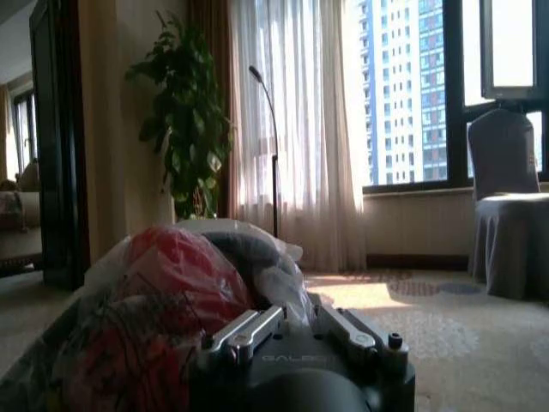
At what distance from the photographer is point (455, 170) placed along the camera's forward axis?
86.09 inches

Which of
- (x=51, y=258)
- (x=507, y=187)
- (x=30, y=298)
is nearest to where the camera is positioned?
(x=507, y=187)

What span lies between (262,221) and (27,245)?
2.71 meters

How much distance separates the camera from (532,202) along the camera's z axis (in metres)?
1.46

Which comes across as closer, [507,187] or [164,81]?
[507,187]

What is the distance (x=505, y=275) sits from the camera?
1493mm

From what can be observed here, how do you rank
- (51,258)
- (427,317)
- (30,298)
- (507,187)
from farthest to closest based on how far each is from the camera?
1. (51,258)
2. (30,298)
3. (507,187)
4. (427,317)

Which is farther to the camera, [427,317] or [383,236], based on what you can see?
[383,236]

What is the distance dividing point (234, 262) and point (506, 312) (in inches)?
63.15

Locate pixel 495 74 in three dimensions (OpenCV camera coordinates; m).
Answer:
(1.514, -0.715, 1.914)

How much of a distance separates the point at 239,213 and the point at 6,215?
2.52 meters

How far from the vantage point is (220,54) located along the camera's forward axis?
276.8 cm

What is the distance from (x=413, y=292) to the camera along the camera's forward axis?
5.512 feet

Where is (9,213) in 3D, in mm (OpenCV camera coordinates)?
(-2878, 11, 2988)

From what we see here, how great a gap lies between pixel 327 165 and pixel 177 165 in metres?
1.22

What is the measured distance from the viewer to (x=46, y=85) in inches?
95.68

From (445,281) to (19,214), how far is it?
163.20 inches

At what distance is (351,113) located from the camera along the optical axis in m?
2.32

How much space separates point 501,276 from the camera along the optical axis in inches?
59.20

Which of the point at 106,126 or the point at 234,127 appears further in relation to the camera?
the point at 234,127

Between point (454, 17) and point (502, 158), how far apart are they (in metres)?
0.94

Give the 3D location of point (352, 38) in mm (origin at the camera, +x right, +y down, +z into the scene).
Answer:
(646, -1106, 2355)

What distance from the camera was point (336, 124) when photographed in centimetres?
236.2
